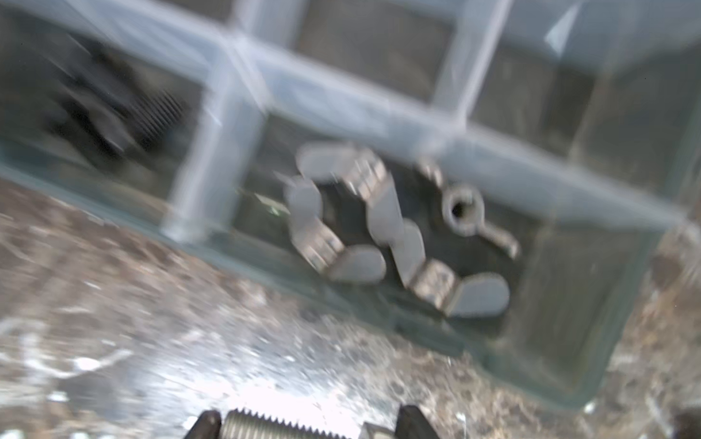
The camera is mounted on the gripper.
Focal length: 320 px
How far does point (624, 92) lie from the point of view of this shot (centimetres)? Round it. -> 15 centimetres
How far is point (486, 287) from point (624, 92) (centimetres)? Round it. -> 10 centimetres
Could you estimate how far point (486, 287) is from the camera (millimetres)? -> 144 millimetres
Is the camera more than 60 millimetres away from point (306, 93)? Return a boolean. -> True
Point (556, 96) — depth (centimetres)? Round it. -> 17 centimetres
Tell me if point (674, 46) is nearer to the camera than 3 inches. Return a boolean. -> False
